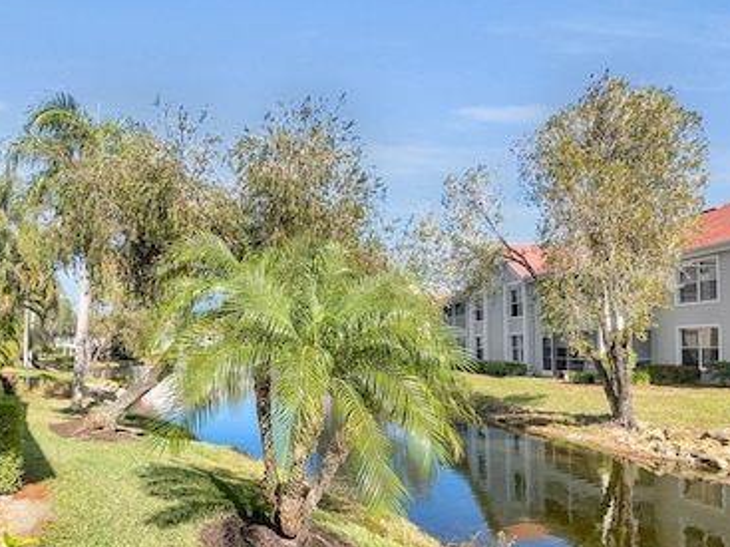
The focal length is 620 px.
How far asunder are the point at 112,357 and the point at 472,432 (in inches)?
1077

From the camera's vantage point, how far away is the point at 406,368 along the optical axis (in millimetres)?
6599

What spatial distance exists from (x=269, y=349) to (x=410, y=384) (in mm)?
1508

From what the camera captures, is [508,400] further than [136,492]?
Yes

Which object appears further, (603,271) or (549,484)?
(603,271)

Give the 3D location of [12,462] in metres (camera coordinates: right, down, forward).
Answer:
(-4.88, 2.62, 8.04)

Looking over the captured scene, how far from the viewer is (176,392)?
20.8 ft

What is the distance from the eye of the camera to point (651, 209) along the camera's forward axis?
59.8 feet

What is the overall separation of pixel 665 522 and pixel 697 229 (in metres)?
10.9

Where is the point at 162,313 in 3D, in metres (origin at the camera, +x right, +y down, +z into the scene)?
(-2.47, 0.49, 7.33)

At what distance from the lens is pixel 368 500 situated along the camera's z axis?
6092mm

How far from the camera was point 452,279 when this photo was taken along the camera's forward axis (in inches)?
1041

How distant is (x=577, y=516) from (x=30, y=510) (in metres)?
9.09

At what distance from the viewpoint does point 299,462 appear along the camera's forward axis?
6664mm

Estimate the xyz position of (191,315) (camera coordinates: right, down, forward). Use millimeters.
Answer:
(-2062, 507, 7202)

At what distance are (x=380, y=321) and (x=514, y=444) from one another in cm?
1342

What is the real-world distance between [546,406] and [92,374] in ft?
84.7

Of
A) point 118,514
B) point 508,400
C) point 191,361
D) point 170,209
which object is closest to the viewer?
point 191,361

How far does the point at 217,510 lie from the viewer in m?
7.88

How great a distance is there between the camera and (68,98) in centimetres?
1881

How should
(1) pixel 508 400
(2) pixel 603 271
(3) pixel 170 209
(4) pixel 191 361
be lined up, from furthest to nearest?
(1) pixel 508 400 → (2) pixel 603 271 → (3) pixel 170 209 → (4) pixel 191 361

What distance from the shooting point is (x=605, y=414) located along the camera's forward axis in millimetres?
21187

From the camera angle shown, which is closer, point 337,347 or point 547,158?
point 337,347
